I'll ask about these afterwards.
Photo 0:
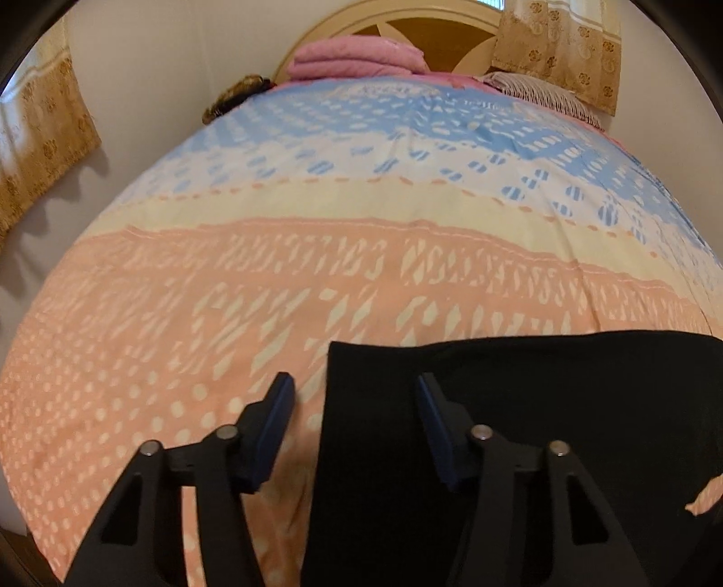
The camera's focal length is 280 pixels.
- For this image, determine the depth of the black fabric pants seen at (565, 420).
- 10.1 centimeters
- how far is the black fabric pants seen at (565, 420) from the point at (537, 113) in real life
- 95.9 centimeters
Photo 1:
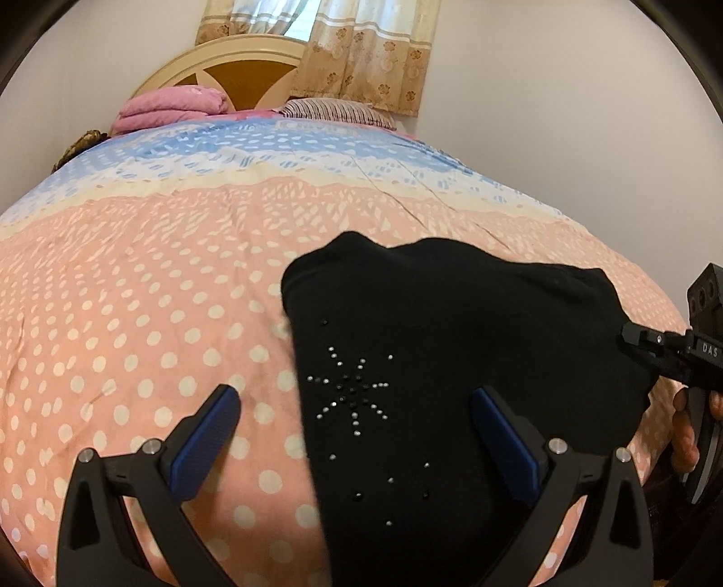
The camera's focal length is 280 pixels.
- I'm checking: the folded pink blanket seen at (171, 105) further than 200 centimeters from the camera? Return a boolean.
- False
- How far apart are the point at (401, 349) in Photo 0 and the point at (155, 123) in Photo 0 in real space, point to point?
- 173.4 centimeters
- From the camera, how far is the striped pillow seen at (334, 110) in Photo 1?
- 118.9 centimeters
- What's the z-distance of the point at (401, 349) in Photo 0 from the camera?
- 13.2 centimeters
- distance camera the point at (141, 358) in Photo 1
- 11.0 centimeters
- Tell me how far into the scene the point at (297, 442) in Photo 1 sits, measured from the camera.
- 10.3 centimeters
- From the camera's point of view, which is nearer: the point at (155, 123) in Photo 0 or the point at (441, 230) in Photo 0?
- The point at (441, 230) in Photo 0
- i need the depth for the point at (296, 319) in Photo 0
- 16.6 centimeters
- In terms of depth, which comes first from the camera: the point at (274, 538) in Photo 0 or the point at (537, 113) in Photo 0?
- The point at (274, 538) in Photo 0
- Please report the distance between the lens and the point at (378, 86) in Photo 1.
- 135.2 centimeters
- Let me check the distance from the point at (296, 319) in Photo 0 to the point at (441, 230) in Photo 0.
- 12.9 centimeters
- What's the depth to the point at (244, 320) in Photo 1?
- 13.8 centimeters
